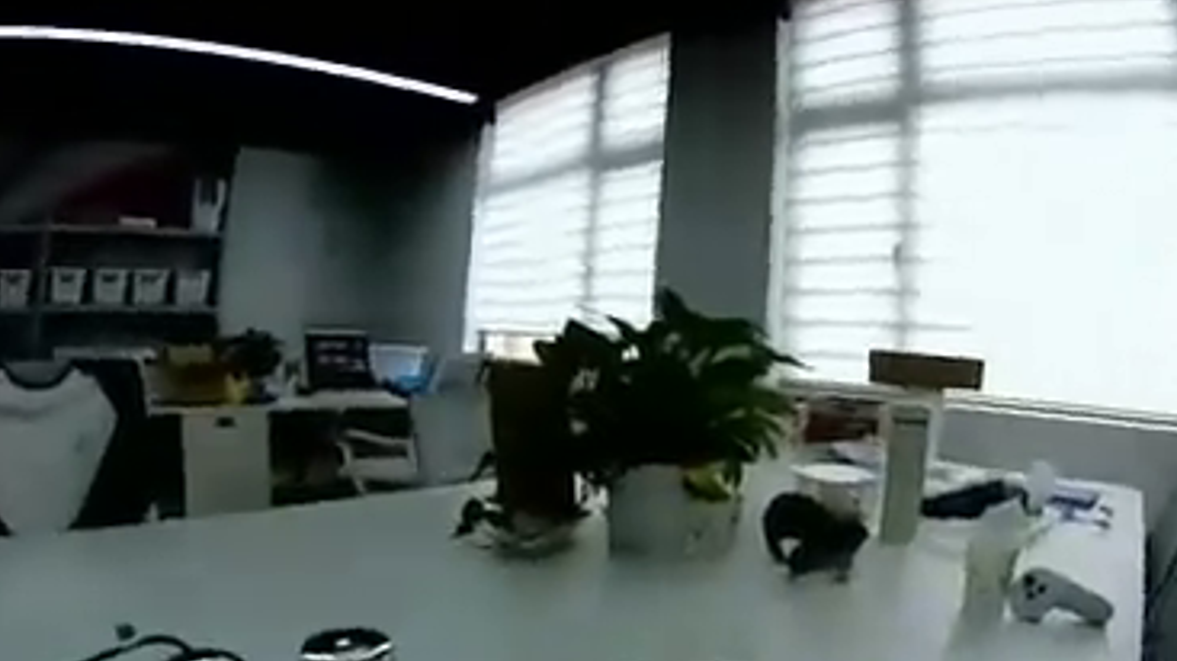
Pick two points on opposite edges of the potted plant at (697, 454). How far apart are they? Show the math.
True span ≈ 32.8 cm
Endpoints: (653, 321), (727, 543)
Apparent span = √((727 - 653)² + (543 - 321)²) = 234 px
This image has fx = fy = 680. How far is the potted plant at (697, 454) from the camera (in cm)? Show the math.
Depth = focal length · true span / apparent span = 680 · 32.8 / 234 = 95.3 cm
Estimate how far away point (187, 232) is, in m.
3.666
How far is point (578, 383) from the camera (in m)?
1.026
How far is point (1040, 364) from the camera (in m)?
2.062
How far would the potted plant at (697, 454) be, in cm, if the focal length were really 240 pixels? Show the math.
Depth = focal length · true span / apparent span = 240 · 32.8 / 234 = 33.6 cm
